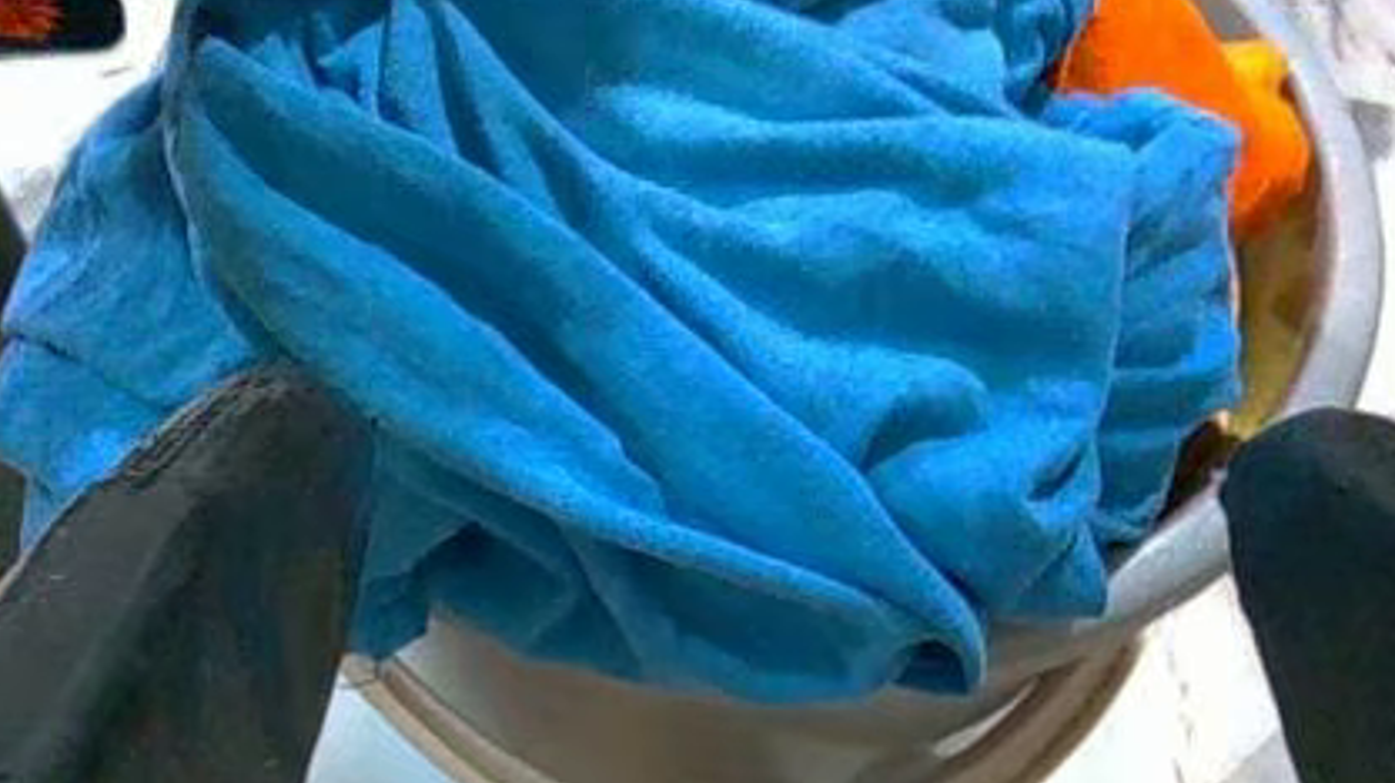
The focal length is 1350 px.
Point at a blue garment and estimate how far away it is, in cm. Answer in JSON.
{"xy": [777, 342], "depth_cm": 24.3}
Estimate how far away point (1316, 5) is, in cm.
132.5
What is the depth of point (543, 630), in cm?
25.7
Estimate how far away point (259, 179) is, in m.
0.25
